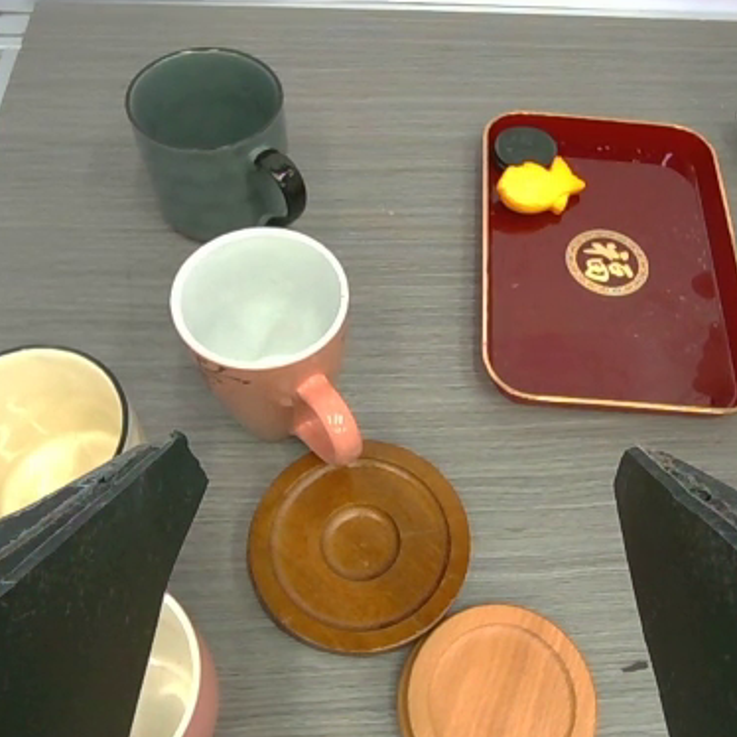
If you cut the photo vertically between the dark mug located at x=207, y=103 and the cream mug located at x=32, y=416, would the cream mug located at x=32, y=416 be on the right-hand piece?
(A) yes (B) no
B
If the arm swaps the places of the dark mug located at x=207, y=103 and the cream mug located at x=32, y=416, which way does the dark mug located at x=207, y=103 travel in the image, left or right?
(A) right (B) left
B
